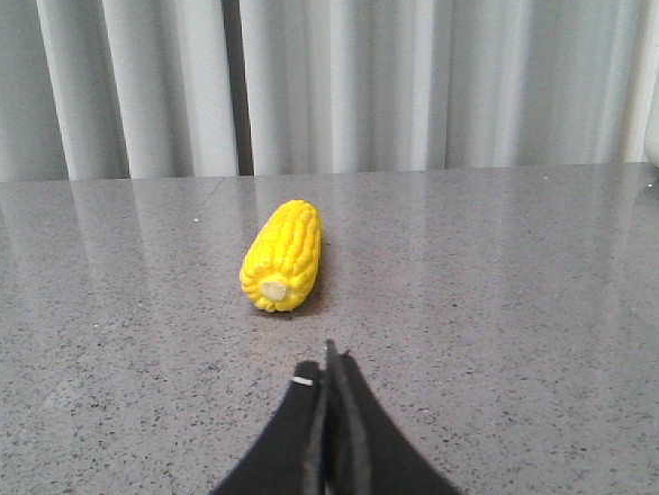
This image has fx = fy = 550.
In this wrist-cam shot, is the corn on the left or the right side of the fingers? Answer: Left
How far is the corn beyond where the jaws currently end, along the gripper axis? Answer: About 24.6 centimetres
